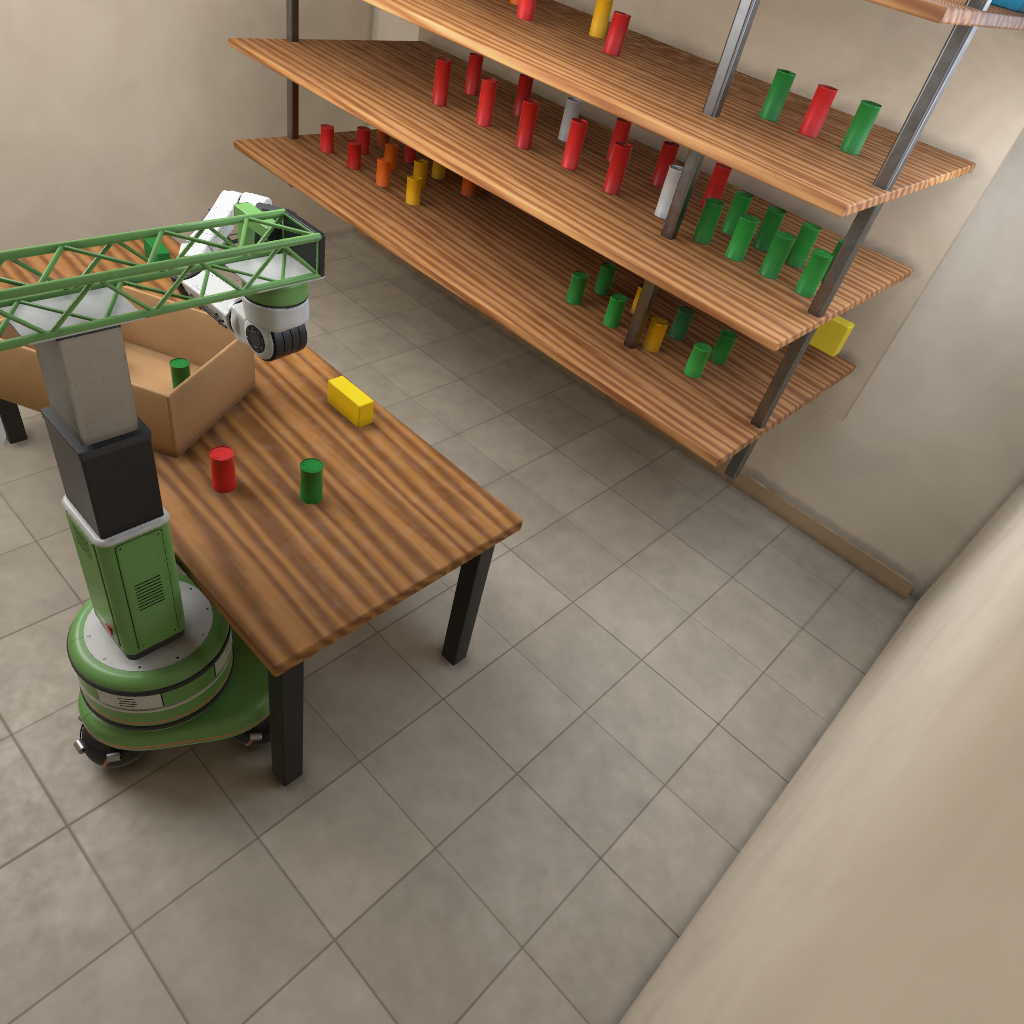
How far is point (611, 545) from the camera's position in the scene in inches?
129.09

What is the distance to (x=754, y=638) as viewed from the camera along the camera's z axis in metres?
3.036

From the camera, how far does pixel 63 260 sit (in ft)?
9.055

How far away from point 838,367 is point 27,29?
3750 millimetres

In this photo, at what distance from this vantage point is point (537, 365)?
4291 millimetres

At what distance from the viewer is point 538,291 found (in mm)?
2845

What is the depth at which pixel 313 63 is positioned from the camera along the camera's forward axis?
3.063 meters

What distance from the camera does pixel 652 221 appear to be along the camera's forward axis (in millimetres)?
2473

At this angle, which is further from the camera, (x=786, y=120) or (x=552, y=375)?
(x=552, y=375)

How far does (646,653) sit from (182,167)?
140.82 inches

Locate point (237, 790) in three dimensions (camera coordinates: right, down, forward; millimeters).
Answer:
(-816, 828, 2170)

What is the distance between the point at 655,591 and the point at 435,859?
1460 mm

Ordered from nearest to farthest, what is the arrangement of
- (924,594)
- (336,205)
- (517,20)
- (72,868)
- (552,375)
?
1. (72,868)
2. (517,20)
3. (336,205)
4. (924,594)
5. (552,375)

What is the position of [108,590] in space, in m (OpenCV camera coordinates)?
(-0.926, 0.180, 1.675)

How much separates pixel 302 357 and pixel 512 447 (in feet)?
4.322

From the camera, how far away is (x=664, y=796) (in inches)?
95.68

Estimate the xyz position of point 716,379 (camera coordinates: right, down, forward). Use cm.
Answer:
(73.2, -47.4, 261.1)

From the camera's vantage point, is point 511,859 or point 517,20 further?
point 517,20

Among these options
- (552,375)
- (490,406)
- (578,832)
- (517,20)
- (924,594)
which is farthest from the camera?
(552,375)

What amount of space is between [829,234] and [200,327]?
228.1 centimetres

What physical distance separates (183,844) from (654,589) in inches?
77.62

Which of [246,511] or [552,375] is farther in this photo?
[552,375]

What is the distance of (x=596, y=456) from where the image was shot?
147.58 inches
